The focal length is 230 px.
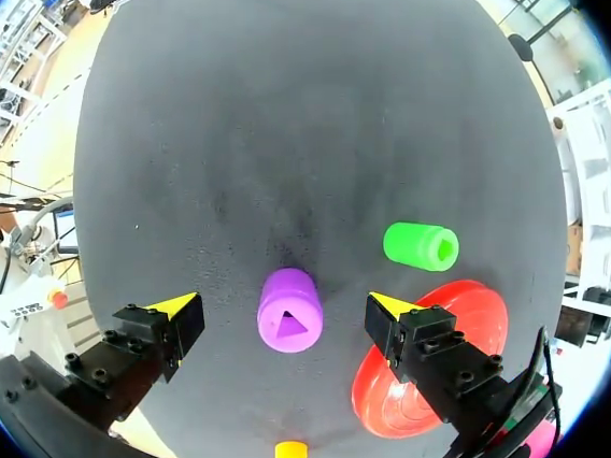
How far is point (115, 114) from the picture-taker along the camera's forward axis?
0.133 meters

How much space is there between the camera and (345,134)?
146mm

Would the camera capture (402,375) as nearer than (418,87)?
Yes

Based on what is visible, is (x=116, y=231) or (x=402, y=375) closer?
(x=402, y=375)

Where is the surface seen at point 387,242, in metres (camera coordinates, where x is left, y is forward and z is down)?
(-0.054, 0.143, 0.009)

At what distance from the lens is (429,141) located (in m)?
0.150

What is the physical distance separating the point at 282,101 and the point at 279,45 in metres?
0.060

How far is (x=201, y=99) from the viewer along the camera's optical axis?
13.8 centimetres

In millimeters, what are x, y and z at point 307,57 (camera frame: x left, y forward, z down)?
(-3, 142, -135)

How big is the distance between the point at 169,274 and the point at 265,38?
0.206 meters

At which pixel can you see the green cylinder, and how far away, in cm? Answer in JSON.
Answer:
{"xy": [421, 245], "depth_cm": 10.5}

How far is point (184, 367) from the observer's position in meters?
0.142

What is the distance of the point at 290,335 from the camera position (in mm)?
94

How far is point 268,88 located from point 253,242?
11.1cm

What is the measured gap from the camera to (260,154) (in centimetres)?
14.2

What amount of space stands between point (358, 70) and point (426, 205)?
11.8 cm

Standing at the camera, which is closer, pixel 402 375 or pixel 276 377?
pixel 402 375

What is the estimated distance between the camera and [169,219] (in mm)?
139
